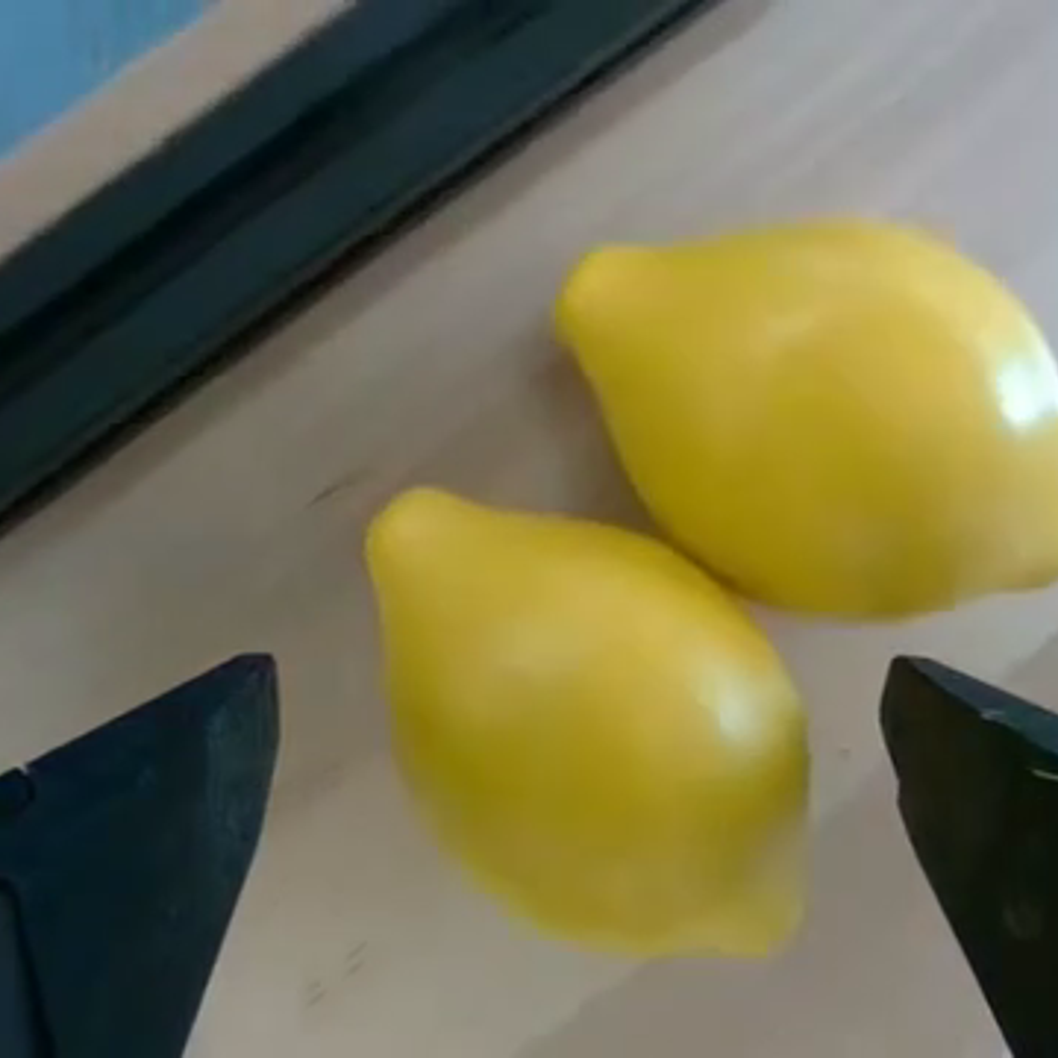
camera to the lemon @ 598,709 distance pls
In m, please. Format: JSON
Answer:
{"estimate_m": 0.10}
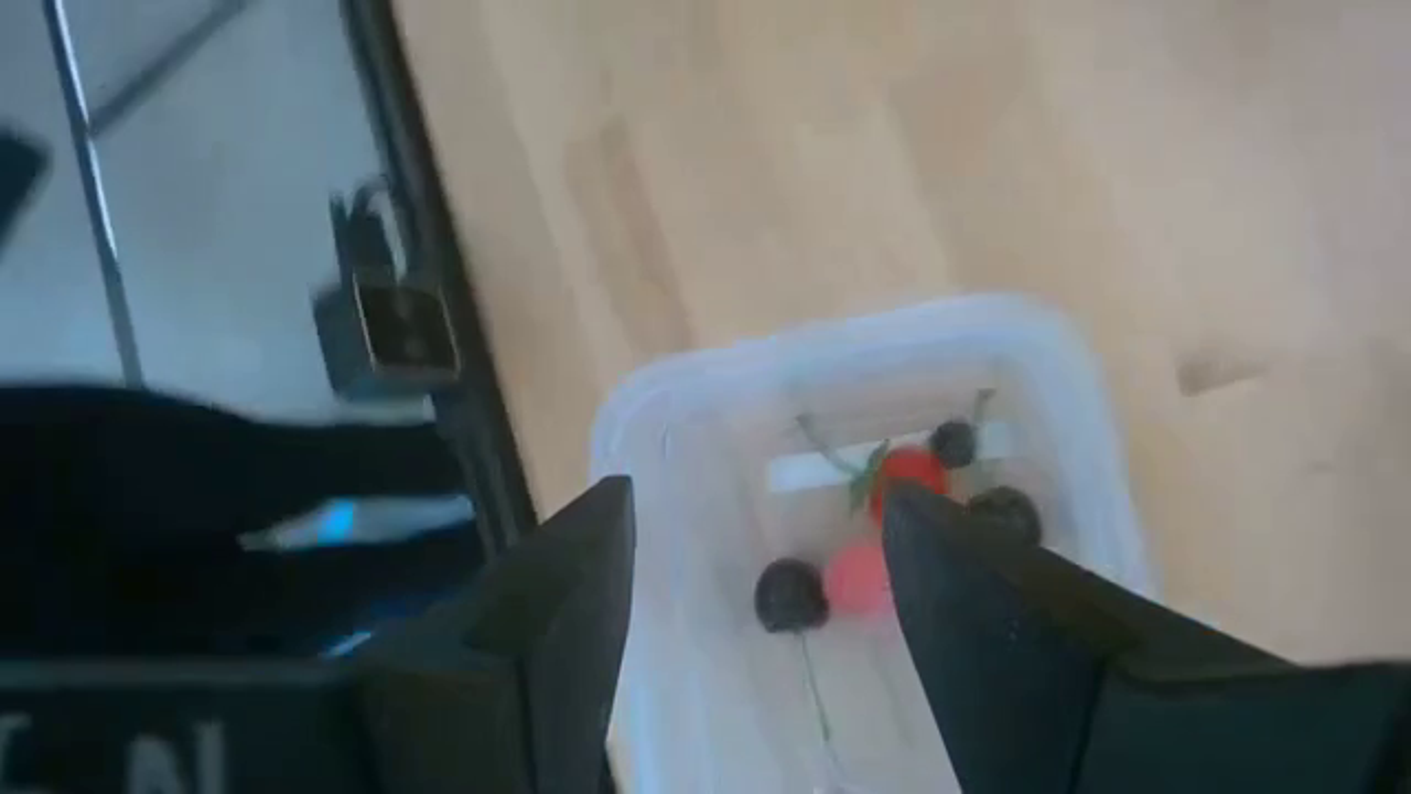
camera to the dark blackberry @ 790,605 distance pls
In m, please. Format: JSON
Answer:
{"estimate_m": 0.24}
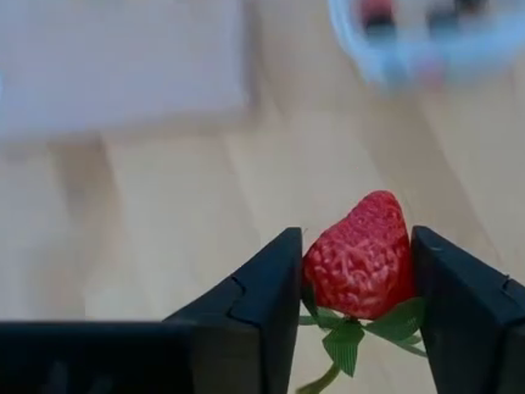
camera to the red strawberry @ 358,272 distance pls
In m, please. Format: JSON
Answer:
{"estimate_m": 0.10}
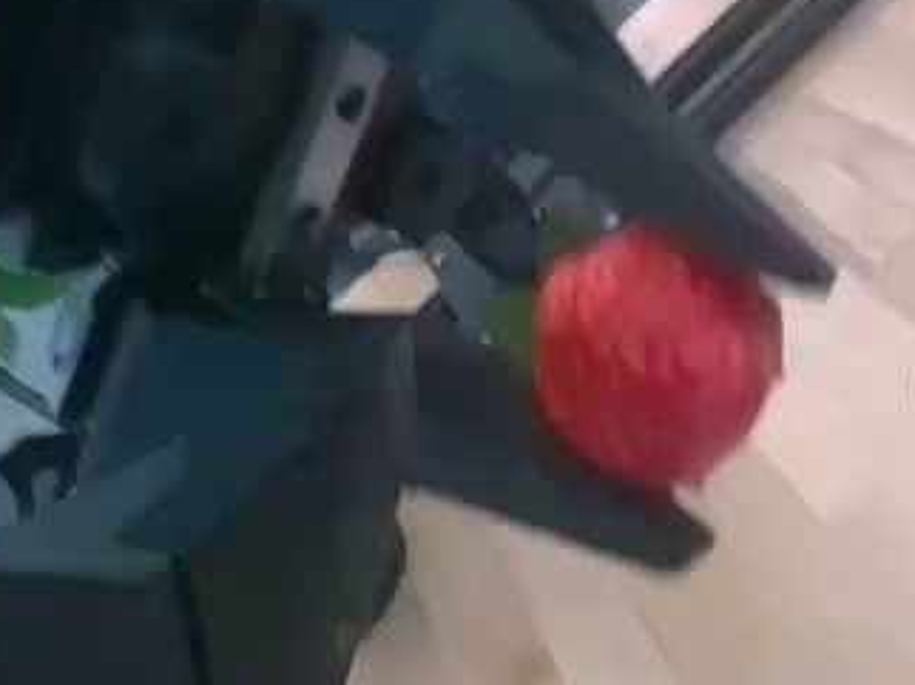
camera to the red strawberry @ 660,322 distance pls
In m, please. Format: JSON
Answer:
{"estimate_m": 0.10}
